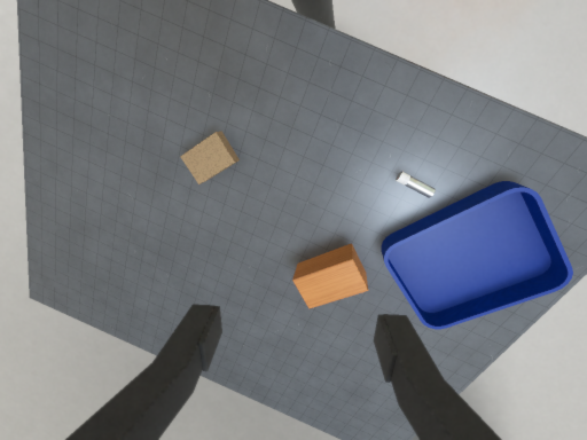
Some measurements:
Q1. Could you estimate how far the tray near (478, 256) is from the camera? Tell me briefly.
A1. Looks like 14.9 inches.

Q2. At what distance from the camera does pixel (85, 296) appear? Tell me briefly.
A2. 21.9 inches, roughly.

Q3. Is distance camera to the box near (210, 157) smaller than 31 inches?
A3. yes

Q4. What distance is there between the tray near (478, 256) and the block near (330, 276)? Tell me briefly.
A4. Around 8.3 inches, point to point.

